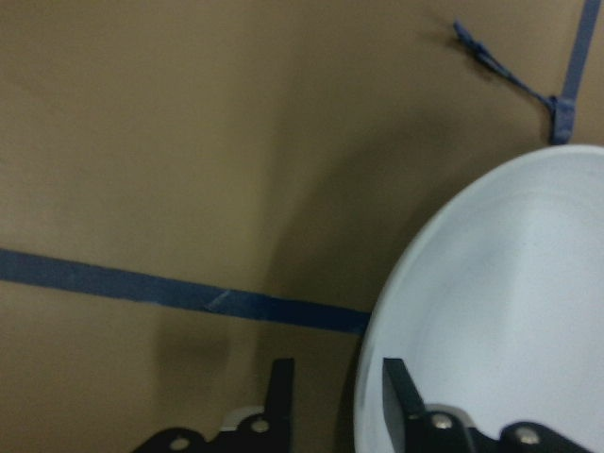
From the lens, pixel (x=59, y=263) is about 0.152 m away.
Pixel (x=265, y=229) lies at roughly 0.174 m from the camera.
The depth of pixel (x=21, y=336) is 0.151 m.
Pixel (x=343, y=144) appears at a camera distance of 0.180 m.
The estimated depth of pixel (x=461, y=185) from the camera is 0.201 m.
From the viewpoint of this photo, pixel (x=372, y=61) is 0.179 m away.
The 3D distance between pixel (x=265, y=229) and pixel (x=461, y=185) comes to 0.093 m.
